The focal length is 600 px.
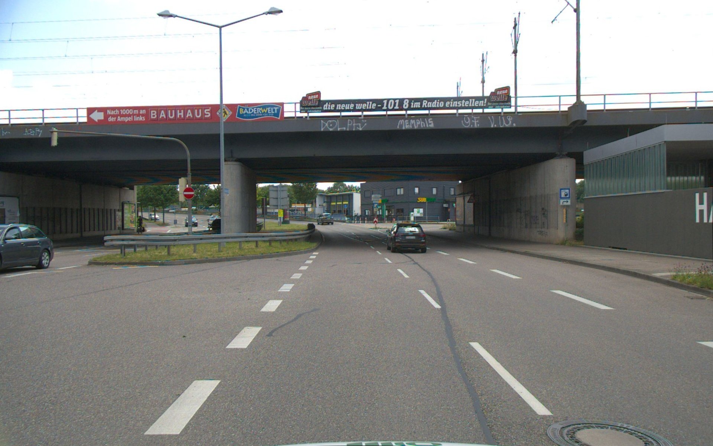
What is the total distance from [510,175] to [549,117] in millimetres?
9781

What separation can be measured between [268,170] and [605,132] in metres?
24.5

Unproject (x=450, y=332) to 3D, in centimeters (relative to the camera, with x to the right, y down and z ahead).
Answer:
(126, 154, 860)

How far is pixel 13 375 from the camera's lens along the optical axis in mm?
6010

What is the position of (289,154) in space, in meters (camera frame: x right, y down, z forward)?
(-4.53, -3.80, 37.07)

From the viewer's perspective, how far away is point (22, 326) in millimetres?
8821

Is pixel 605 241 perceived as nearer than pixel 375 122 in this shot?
Yes

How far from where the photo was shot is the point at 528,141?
118 ft

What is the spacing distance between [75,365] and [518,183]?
37.7 metres

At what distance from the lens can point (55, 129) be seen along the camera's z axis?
119 ft

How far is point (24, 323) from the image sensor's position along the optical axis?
358 inches

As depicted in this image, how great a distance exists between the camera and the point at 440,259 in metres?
25.4

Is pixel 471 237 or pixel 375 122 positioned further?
pixel 471 237

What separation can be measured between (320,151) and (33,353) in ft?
99.4

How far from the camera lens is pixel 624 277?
1716 cm

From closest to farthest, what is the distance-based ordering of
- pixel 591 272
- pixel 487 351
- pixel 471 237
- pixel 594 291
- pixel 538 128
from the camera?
pixel 487 351, pixel 594 291, pixel 591 272, pixel 538 128, pixel 471 237

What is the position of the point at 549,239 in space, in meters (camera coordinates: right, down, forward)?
(11.11, 1.12, 35.54)

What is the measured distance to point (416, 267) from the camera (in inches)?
832

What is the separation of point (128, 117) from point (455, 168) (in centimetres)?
2359

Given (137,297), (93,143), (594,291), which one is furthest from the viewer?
(93,143)

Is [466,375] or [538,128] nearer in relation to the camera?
[466,375]

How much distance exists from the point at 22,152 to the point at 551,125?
32.9m

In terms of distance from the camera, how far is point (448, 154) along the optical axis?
3608 cm
